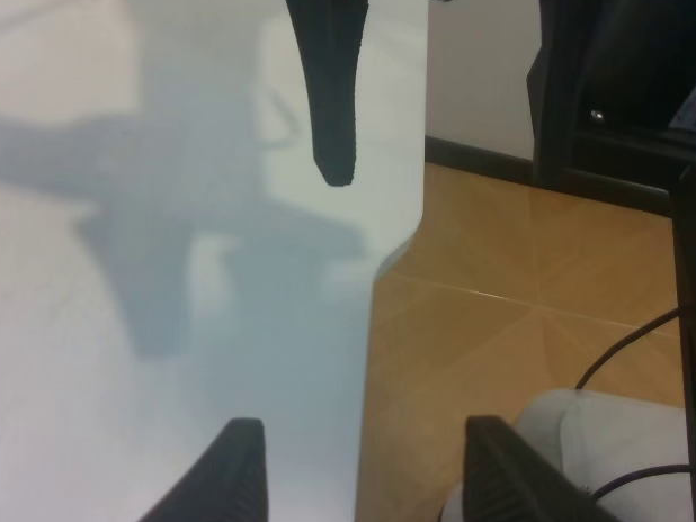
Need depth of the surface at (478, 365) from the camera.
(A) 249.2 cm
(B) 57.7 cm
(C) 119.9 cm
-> C
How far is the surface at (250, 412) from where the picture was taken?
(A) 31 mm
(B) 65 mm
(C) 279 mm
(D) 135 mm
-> C
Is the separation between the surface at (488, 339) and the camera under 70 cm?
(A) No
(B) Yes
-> A
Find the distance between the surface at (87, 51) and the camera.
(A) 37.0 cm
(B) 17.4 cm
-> A
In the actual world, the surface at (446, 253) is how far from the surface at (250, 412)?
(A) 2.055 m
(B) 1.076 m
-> B
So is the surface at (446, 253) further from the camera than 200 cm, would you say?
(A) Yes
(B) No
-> B
